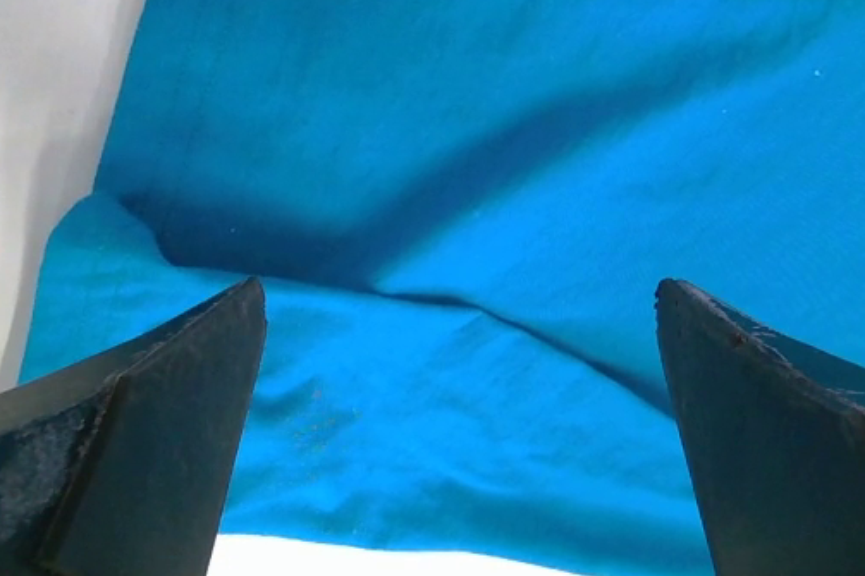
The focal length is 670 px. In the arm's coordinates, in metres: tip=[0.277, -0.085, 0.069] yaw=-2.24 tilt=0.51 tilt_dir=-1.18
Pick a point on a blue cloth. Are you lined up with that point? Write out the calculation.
Blue cloth: pixel (487, 66)
Where the gripper would land: (406, 196)
Offset right in the picture: about 0.025 m
Offset up in the picture: about 0.038 m
Picture right, in the arm's axes = (cos(yaw), sin(yaw)) = (cos(-2.24), sin(-2.24)) = (-0.620, -0.784)
Picture up, in the arm's axes = (-sin(yaw), cos(yaw)) = (0.784, -0.620)
Move = offset right * picture right + offset up * picture up = 0.025 * (-0.620, -0.784) + 0.038 * (0.784, -0.620) = (0.014, -0.043) m
Target = tip + move = (0.277, -0.085) + (0.014, -0.043) = (0.291, -0.128) m
Distance to move = sqrt(0.014^2 + (-0.043)^2) = 0.045 m
Lined up (within 0.02 m)? 0.045 >= 0.02, so no
